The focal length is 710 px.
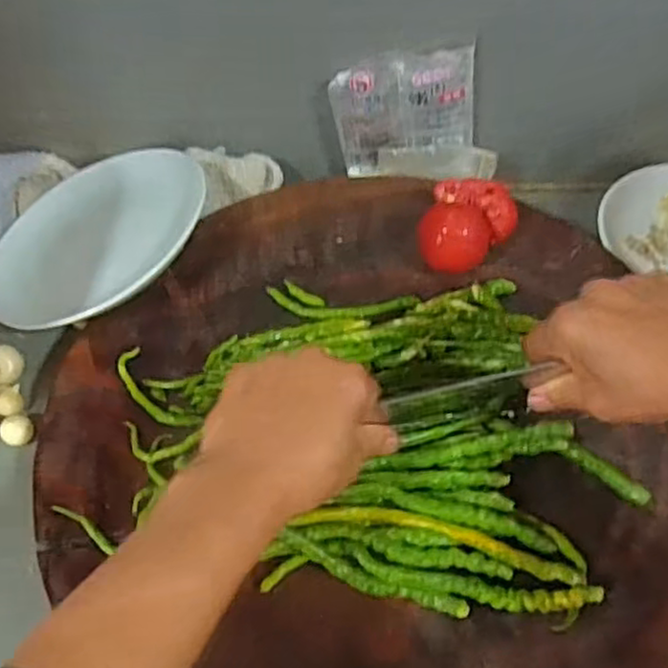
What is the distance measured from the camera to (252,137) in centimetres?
58.7

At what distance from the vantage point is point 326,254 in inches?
21.24

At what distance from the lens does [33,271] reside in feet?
1.79

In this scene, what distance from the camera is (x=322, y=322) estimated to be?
1.641ft

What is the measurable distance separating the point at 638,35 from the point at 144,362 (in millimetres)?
449

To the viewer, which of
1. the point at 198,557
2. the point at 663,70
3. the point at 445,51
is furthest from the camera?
the point at 663,70

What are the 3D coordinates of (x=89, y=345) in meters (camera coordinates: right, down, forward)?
(-0.171, 0.008, 0.500)

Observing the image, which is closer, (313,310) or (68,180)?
(313,310)

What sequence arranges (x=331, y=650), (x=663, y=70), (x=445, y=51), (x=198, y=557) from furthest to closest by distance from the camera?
(x=663, y=70)
(x=445, y=51)
(x=331, y=650)
(x=198, y=557)

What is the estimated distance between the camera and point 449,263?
0.50 m

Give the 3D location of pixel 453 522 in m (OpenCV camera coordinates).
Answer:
(0.070, 0.111, 0.412)

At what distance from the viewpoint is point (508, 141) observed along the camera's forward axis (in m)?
0.60

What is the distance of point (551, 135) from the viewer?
1.962 feet

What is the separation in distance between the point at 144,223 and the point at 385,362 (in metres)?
0.21

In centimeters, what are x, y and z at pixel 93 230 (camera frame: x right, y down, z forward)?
(-18.7, -8.1, 56.1)

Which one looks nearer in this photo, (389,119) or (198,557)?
(198,557)

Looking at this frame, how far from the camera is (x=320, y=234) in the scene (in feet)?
1.79

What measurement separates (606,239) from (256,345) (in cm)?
28.4

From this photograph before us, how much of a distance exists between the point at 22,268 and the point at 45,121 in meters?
0.12

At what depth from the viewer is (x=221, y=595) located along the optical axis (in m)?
0.29

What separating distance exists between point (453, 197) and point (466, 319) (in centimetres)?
10.1

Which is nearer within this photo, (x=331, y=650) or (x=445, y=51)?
(x=331, y=650)

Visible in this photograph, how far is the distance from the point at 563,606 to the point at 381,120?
0.36 metres
